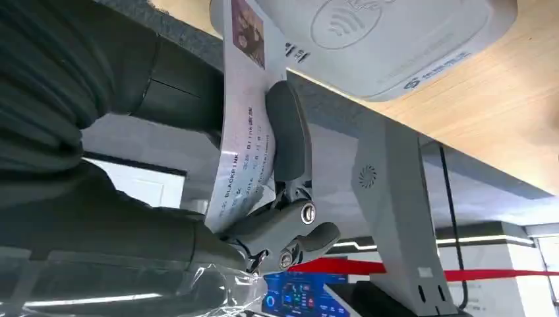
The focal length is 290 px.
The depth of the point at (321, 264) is 0.980 m.
